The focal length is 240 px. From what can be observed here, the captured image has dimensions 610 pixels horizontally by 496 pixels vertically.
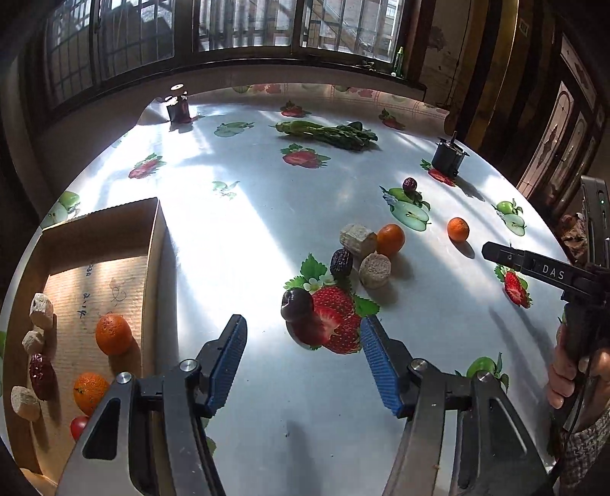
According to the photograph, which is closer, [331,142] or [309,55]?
[331,142]

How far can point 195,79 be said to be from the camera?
853 millimetres

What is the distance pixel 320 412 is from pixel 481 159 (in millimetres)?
628

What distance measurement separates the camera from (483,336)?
17.5cm

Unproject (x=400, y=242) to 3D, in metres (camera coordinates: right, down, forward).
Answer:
(0.092, -0.014, 0.210)

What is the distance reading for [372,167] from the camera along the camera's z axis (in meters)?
0.347

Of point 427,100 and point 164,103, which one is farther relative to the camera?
point 427,100

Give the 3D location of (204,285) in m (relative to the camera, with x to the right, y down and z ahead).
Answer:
(-0.086, 0.024, 0.188)

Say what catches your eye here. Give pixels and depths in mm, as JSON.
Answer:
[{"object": "dark plum", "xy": [297, 304], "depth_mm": 167}, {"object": "cardboard box", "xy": [153, 244], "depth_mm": 171}, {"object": "table", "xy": [267, 214], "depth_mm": 250}]

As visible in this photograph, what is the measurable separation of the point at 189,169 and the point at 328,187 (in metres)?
0.207

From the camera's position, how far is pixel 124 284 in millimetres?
172

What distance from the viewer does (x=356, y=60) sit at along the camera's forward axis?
3.083 ft

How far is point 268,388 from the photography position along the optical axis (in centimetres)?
14.2

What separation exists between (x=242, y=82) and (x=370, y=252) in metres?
1.197

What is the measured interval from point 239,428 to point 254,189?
254 millimetres

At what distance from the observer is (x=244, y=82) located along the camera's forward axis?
925mm

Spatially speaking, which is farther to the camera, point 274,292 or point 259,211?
point 259,211

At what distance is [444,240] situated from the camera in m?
0.256
